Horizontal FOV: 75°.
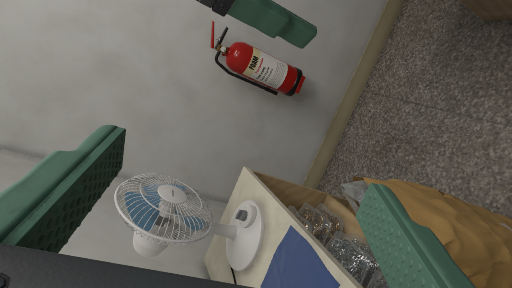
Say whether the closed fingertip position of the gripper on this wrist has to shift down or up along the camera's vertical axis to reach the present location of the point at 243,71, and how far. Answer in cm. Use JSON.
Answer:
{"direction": "up", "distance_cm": 35.6}

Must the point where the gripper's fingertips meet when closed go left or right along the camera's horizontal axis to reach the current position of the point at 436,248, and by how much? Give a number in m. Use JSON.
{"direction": "right", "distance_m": 0.066}

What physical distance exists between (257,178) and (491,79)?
1.07 meters

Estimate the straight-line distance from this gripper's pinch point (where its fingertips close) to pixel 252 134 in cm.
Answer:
169.8

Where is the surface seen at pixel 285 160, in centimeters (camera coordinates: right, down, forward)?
(17.5, 9.8, 197.8)

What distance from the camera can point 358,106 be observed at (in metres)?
2.01

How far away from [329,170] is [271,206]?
119.3 centimetres

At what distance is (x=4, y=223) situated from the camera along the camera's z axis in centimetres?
7.8

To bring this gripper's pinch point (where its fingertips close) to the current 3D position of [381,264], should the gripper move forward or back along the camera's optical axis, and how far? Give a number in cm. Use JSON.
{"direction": "back", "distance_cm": 2.2}

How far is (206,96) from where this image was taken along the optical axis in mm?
1692

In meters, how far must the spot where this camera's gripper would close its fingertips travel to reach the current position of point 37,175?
0.08

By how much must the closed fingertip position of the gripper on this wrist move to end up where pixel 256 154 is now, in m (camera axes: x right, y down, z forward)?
(0.006, 0.046, 1.743)

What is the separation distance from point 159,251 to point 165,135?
0.87 meters

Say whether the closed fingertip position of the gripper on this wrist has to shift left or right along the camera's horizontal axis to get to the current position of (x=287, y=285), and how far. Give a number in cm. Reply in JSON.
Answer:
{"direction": "right", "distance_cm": 7.7}

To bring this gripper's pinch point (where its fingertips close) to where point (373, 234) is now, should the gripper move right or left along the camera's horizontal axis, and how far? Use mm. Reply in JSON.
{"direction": "right", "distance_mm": 53}

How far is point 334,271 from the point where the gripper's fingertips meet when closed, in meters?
0.59

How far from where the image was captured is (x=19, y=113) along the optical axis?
4.662 feet

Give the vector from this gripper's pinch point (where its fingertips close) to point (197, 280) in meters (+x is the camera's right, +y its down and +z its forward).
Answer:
(-0.007, 0.011, -0.090)

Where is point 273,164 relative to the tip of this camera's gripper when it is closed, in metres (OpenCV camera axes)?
(0.106, 0.106, 1.804)

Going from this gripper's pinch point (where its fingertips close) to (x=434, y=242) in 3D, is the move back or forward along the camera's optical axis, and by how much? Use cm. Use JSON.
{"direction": "back", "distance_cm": 3.3}
